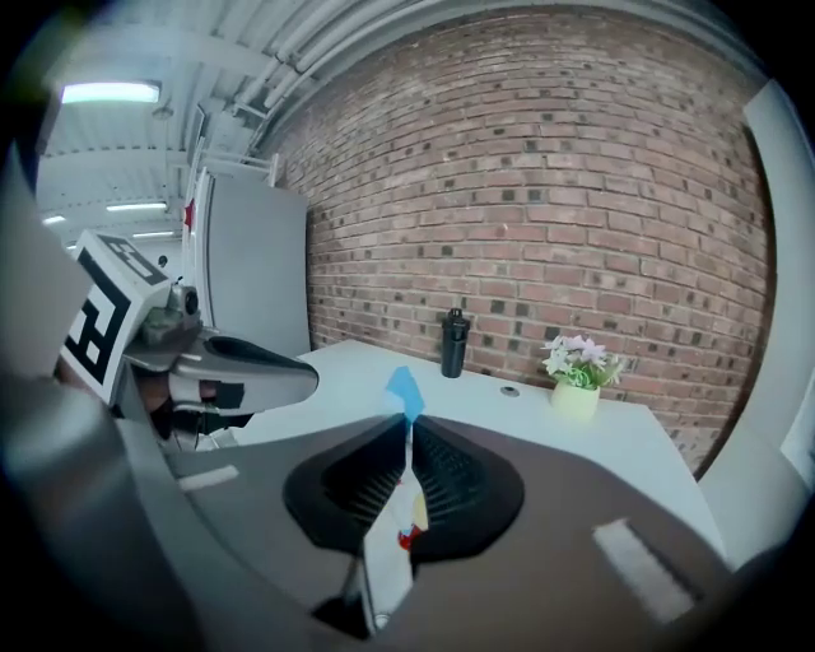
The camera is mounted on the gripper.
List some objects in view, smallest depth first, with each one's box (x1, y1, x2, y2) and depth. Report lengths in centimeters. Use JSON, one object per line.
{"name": "flower pot", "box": [551, 382, 600, 422], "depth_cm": 36.8}
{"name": "black water bottle", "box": [442, 308, 470, 378], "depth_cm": 53.6}

